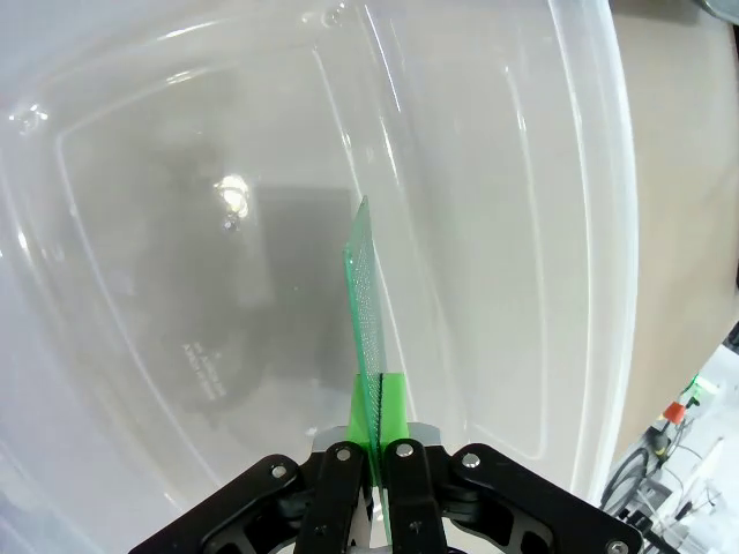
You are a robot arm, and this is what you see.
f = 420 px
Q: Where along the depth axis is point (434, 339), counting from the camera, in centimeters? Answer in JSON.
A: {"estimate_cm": 22.2}
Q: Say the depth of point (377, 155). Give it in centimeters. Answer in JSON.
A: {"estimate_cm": 17.9}
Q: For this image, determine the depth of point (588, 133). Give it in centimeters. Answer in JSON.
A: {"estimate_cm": 10.9}
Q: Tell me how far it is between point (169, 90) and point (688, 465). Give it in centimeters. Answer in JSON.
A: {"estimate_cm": 139.9}
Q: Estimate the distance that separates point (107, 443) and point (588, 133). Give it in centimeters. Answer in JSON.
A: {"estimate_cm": 23.5}
